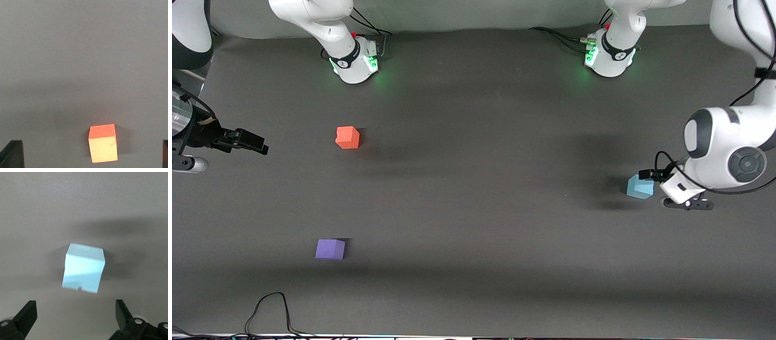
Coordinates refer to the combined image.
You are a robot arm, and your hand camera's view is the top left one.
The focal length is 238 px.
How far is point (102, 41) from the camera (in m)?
0.540
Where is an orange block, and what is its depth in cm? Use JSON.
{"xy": [103, 142], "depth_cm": 53.1}
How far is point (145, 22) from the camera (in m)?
0.529
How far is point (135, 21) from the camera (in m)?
0.529
